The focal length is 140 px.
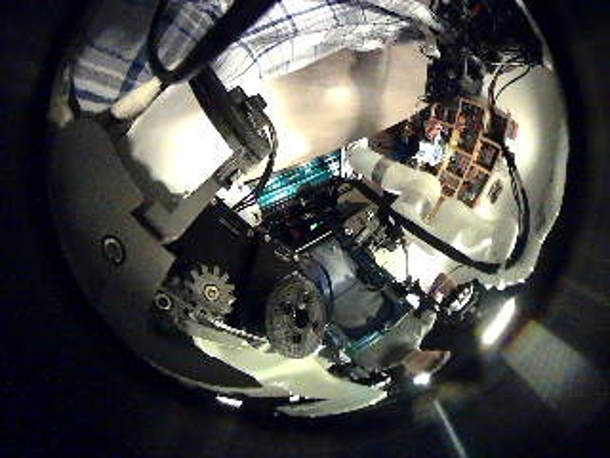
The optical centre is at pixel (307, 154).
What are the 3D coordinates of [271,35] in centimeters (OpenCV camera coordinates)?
(-5.1, -16.9, 16.4)

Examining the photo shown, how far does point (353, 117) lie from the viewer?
0.347 m

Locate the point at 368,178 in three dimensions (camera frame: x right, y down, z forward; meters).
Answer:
(0.201, 0.078, 0.448)

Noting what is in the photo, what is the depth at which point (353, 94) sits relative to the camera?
0.320 m

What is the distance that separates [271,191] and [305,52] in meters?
0.374

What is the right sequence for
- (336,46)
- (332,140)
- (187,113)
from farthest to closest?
(332,140) > (336,46) > (187,113)

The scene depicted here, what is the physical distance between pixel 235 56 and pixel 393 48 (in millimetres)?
433

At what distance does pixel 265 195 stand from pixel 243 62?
14.04 inches

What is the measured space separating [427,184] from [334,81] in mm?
345

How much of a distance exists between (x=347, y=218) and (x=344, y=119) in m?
0.289

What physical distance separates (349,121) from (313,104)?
0.379ft

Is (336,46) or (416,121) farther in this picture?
(416,121)

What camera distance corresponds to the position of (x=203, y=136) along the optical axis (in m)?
0.201

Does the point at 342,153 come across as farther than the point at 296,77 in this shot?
Yes

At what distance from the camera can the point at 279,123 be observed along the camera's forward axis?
261 mm

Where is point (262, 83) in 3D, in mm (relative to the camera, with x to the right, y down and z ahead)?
(-75, -118, 218)

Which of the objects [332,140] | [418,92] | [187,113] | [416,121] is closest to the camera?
[187,113]

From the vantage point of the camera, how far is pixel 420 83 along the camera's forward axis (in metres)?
0.472

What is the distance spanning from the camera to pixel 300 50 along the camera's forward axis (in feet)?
0.670

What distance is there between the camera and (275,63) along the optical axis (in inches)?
7.89

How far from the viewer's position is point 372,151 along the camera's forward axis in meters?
0.471

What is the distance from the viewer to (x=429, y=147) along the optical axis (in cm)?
119.9

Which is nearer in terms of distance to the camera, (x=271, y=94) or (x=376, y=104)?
(x=271, y=94)
